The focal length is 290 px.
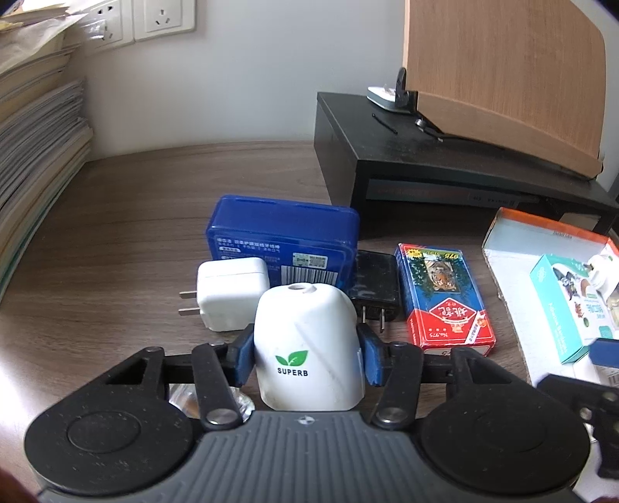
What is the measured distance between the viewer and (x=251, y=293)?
15.0 cm

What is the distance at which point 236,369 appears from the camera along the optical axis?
0.327ft

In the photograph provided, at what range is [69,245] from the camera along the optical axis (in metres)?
0.214

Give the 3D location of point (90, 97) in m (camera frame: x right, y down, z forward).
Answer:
(-0.310, -0.238, 0.271)

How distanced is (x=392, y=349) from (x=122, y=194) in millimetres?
313

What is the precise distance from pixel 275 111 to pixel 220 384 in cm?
36.2

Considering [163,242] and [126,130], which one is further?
[126,130]

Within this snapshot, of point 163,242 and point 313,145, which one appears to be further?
point 313,145

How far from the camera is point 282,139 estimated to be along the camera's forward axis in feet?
1.233

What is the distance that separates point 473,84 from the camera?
21.1 cm

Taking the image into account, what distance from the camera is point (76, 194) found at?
270 mm

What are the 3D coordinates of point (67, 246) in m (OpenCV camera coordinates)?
(-0.238, -0.018, 0.212)

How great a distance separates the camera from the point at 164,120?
12.95 inches

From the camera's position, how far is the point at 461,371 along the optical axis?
3.01 inches

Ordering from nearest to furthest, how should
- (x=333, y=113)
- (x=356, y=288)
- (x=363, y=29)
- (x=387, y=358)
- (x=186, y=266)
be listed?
(x=387, y=358) → (x=356, y=288) → (x=186, y=266) → (x=333, y=113) → (x=363, y=29)

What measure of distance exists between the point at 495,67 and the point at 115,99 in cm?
47.1

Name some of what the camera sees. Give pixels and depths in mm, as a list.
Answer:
- blue case (282, 231): 158 mm
- black charger (373, 290): 180 mm
- white charger (229, 291): 149 mm
- white SUPERB vaporizer (307, 344): 110 mm
- card pack (441, 298): 182 mm

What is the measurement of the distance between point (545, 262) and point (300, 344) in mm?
240
